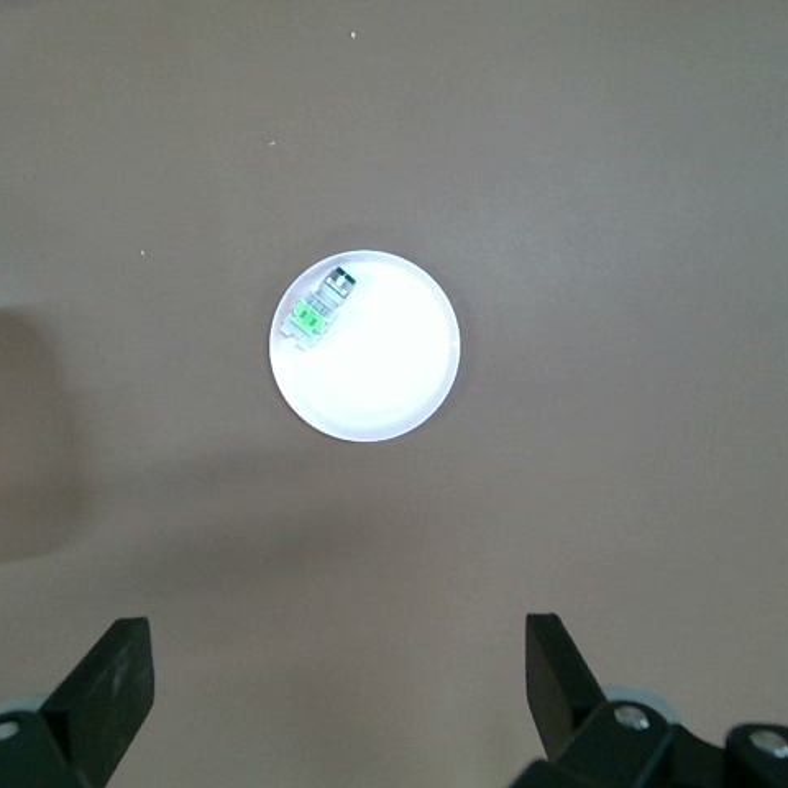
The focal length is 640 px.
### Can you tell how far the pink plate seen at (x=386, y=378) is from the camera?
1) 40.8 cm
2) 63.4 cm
2)

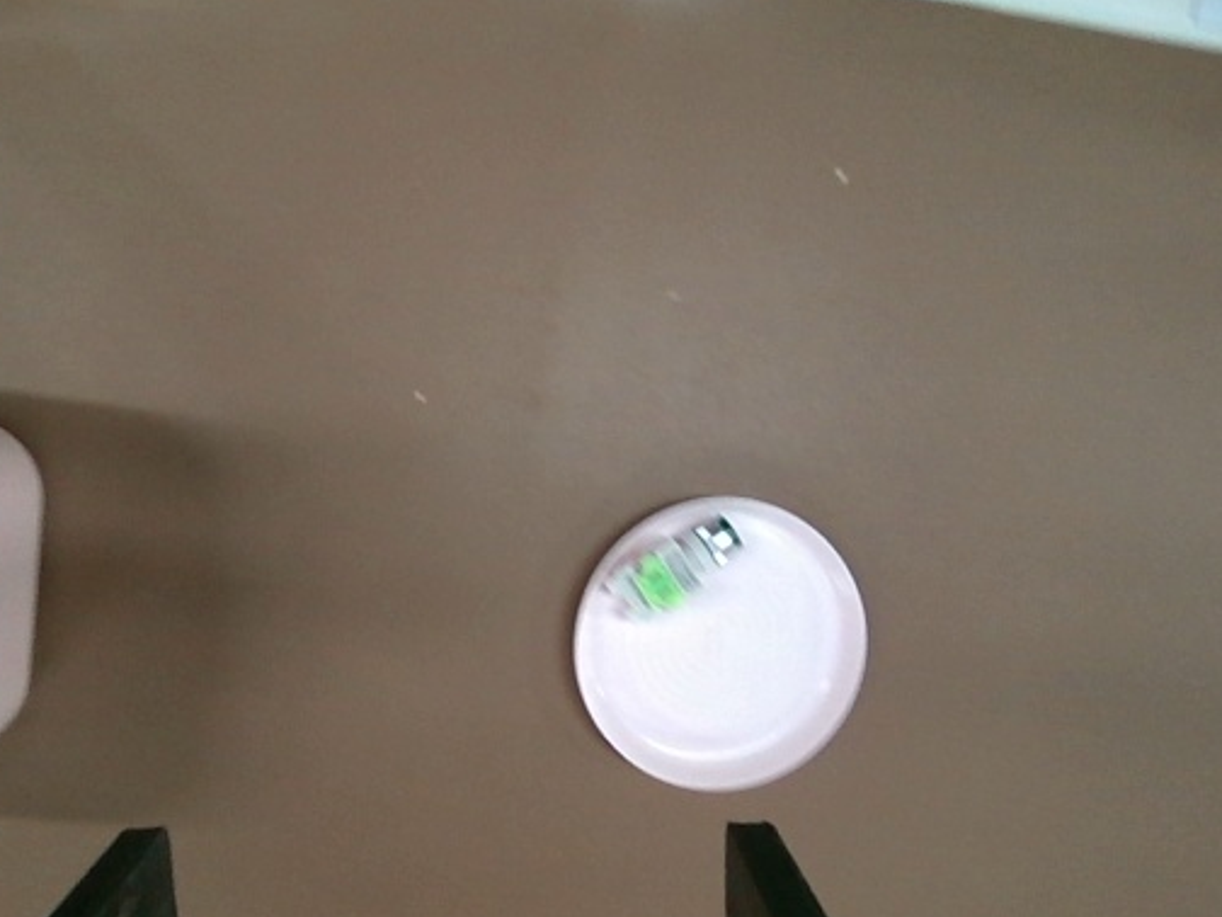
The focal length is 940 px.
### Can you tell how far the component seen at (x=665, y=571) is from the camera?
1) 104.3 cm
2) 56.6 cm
2)

